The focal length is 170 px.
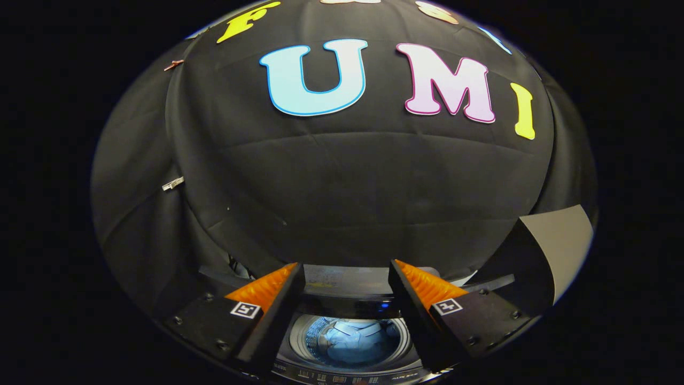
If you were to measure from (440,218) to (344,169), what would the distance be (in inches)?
16.08

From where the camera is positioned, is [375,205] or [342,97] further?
[375,205]

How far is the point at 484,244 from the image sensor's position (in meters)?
0.651

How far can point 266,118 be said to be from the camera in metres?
0.434

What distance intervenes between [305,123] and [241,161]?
263mm

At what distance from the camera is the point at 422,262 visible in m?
0.713

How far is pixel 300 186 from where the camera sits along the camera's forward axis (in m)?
0.548

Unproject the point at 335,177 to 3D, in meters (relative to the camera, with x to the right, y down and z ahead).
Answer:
(-0.034, -0.076, 0.531)

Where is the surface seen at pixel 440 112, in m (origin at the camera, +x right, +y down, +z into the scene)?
(0.281, -0.300, 0.410)

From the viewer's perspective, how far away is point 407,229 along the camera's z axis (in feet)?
2.017

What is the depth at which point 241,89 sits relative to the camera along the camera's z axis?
368mm

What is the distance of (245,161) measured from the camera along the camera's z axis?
50.4 centimetres

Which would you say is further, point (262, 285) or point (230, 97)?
point (230, 97)

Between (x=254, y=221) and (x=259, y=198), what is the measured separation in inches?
5.02

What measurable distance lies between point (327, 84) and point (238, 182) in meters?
0.477

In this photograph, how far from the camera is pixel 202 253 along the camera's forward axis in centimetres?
56.3

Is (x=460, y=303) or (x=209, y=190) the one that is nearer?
(x=460, y=303)

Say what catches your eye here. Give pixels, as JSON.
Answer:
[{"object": "small metal clip", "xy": [173, 184]}]
